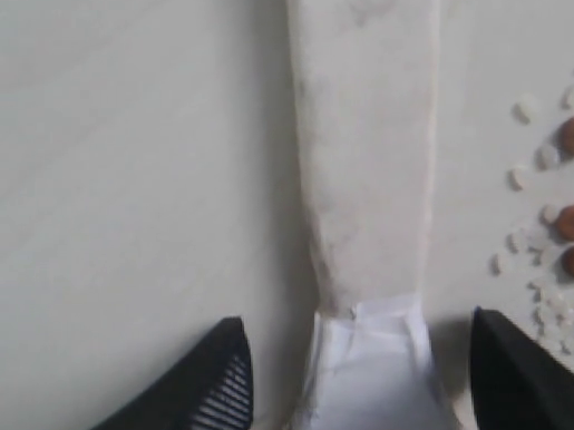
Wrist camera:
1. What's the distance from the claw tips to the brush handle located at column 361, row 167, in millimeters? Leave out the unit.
44
